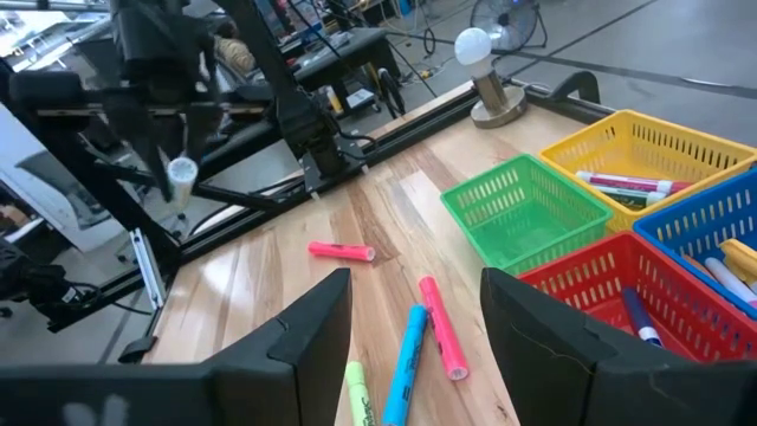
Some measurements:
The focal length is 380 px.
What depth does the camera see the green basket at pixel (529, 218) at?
About 43.9 centimetres

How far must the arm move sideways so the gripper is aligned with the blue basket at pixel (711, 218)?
24.9 centimetres right

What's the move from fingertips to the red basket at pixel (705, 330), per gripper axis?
20.0 centimetres right, then 10.1 centimetres down, then 10.8 centimetres forward

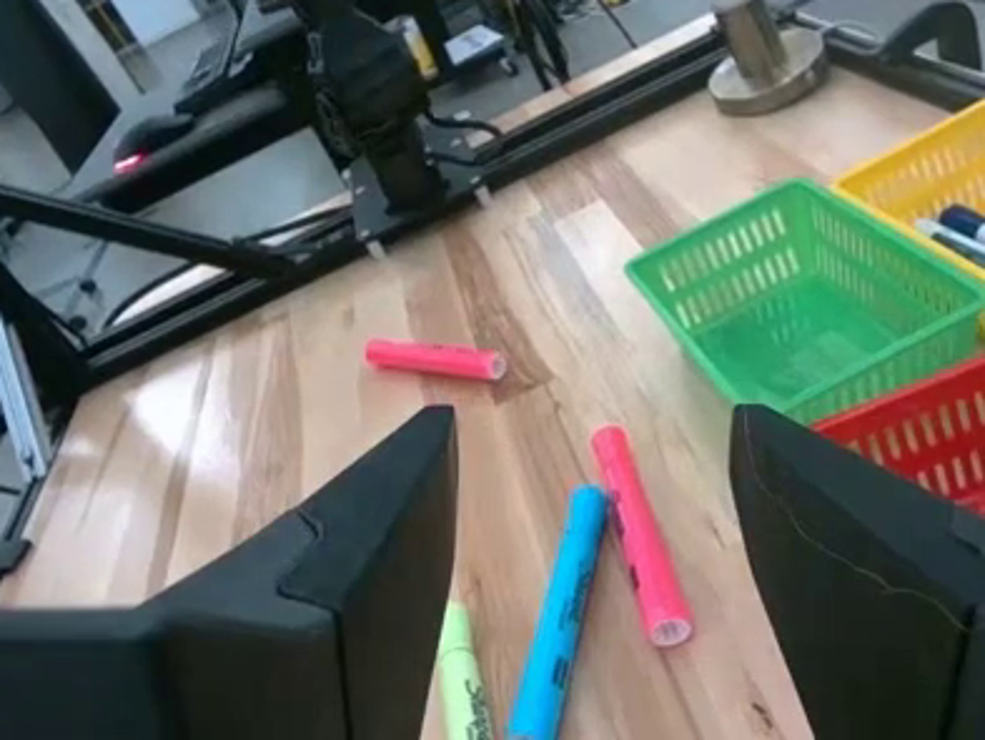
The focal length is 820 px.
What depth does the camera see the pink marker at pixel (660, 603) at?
About 32.1 centimetres

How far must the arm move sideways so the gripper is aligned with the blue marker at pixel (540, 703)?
0.2 centimetres left

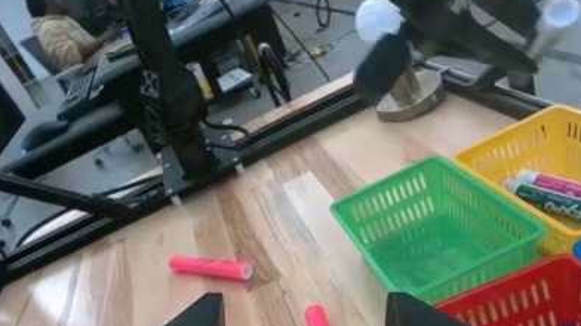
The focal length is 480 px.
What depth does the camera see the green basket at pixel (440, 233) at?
About 44.3 centimetres

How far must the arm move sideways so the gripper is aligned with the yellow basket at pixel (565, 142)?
26.5 centimetres right

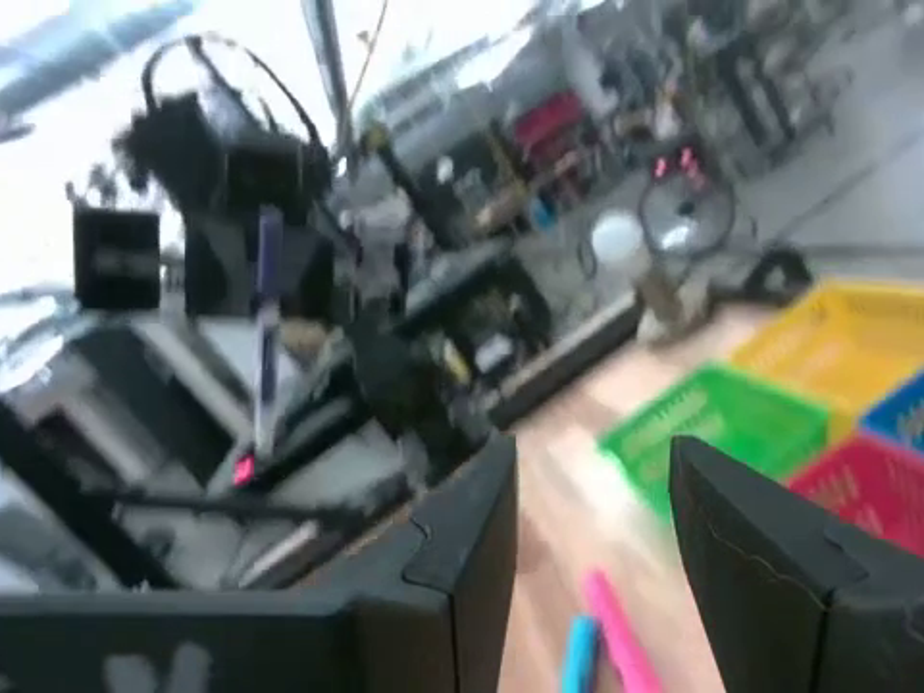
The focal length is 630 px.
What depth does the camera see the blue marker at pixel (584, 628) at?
About 37.7 centimetres

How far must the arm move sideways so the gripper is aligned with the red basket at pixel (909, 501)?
17.3 centimetres right

